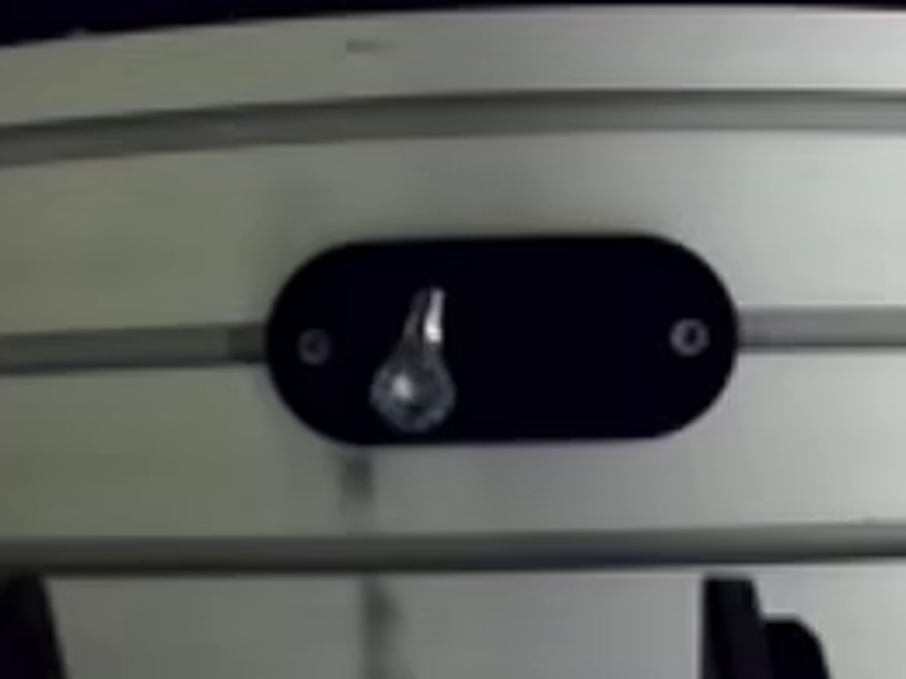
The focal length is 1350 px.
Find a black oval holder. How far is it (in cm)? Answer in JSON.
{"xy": [589, 320], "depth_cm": 29.1}
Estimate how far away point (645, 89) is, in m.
0.29
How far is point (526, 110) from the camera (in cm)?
29.8
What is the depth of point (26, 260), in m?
0.29
